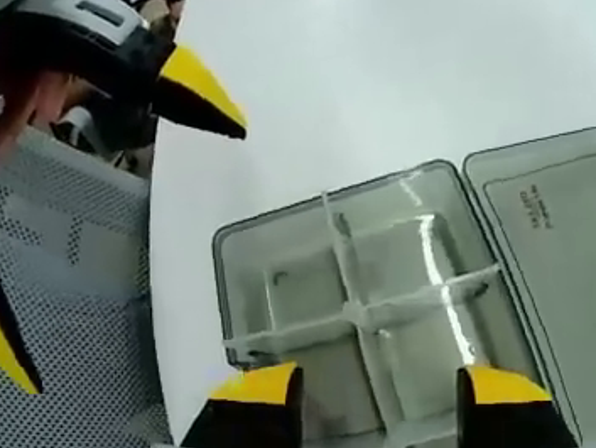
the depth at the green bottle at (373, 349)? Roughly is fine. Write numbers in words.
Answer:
not in view
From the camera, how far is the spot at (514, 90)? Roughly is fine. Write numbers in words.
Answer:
twenty centimetres
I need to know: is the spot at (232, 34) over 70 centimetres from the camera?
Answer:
no
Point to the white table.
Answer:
(473, 2)
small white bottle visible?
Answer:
no
